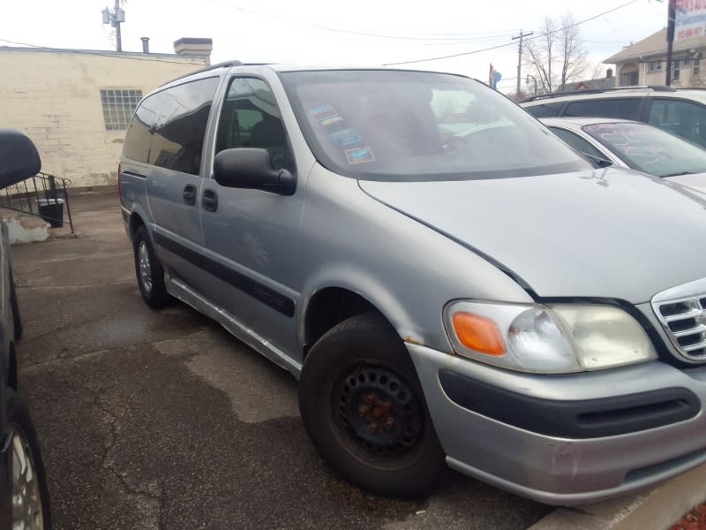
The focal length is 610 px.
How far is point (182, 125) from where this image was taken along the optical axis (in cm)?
413

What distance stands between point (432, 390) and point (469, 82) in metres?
2.31

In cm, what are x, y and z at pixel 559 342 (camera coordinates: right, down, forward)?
(63, 23, 187)

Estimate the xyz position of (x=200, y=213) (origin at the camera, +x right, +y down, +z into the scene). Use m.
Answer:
(-0.89, -0.30, 3.59)

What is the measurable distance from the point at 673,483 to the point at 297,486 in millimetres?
1436

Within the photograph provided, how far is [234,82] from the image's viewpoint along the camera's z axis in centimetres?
358

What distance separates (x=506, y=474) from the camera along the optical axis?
1941mm

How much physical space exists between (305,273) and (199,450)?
0.97 meters

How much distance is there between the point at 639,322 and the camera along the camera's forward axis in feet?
6.29

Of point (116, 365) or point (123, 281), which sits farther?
point (123, 281)

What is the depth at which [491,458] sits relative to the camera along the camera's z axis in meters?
1.96

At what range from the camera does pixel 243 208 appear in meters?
3.13

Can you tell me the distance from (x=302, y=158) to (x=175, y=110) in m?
1.99

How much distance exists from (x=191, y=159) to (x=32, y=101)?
14690 millimetres

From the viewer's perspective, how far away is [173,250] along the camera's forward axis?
417cm

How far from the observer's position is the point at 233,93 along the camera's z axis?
140 inches

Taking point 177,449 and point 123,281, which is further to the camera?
point 123,281

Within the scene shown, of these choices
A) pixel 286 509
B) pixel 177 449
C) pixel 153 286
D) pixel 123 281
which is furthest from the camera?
pixel 123 281

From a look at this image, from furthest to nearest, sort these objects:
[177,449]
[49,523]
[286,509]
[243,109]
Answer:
[243,109] → [177,449] → [286,509] → [49,523]

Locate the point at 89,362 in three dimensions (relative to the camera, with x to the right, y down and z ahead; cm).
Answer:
(-170, 63, 397)

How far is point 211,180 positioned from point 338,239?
1.31 metres

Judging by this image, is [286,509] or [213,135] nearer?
[286,509]

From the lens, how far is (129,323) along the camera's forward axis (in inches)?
189
